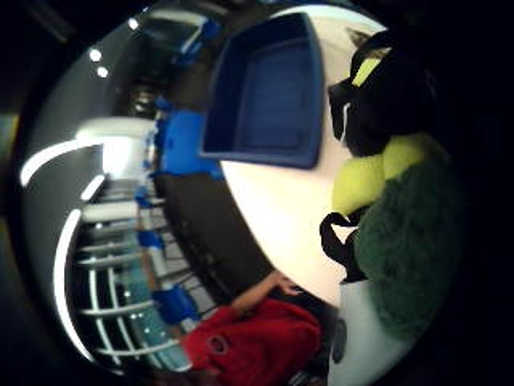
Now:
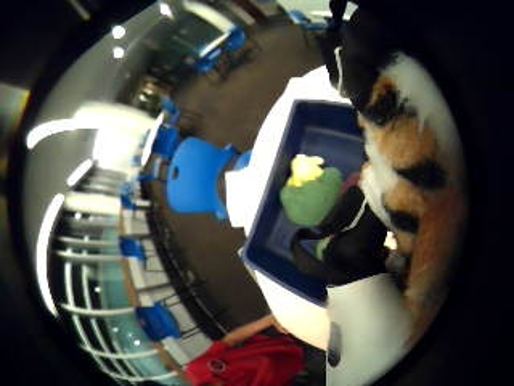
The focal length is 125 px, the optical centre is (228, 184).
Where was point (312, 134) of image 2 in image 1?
[258, 54]
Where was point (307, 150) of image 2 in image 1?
[258, 65]
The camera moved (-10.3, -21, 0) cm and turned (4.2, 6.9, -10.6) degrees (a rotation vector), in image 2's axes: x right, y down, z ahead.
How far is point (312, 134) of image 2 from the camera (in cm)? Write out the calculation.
Same point in image 1: (258, 54)
Lens distortion: too large to triangulate
Estimated depth ≈ 29.1 cm
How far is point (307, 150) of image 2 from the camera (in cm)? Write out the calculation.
Same point in image 1: (258, 65)
Lens distortion: too large to triangulate
Estimated depth ≈ 29.7 cm
